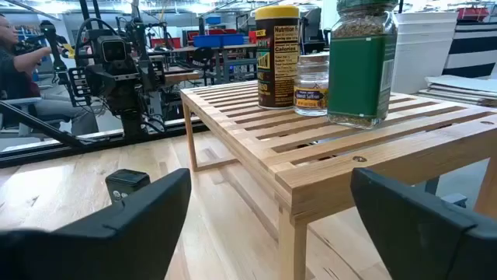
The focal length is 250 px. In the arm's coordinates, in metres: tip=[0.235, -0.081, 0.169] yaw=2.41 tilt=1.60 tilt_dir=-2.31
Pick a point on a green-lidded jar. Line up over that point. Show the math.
Green-lidded jar: pixel (363, 43)
Where the gripper would land: below the image
Gap right in the image ~ 0.080 m
Gap up in the image ~ 0.105 m
Image right, in the arm's axes = (cos(yaw), sin(yaw)) = (cos(2.41), sin(2.41)) = (-0.744, 0.668)
Image up, in the arm's axes = (-sin(yaw), cos(yaw)) = (-0.668, -0.744)
Move = gap right * image right + gap up * image up = 0.080 * (-0.744, 0.668) + 0.105 * (-0.668, -0.744) = (-0.130, -0.025) m
Goal = tip + move = (0.235, -0.081) + (-0.130, -0.025) = (0.105, -0.106) m
Length of the move = sqrt((-0.130)**2 + (-0.025)**2) = 0.132 m
Lined up already (within 0.02 m)? 0.132 >= 0.02, so no
